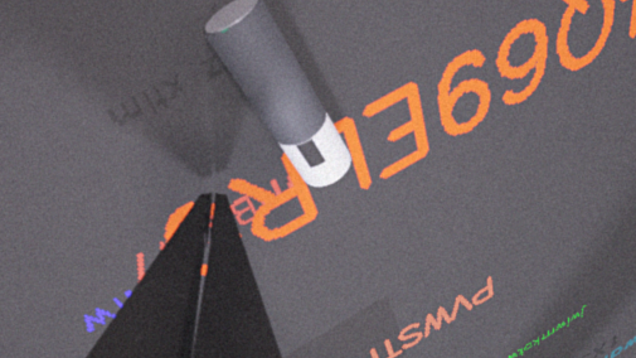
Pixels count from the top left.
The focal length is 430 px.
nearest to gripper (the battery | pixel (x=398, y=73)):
battery
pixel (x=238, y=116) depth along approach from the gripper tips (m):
0.012
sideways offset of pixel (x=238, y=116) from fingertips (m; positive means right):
+0.006
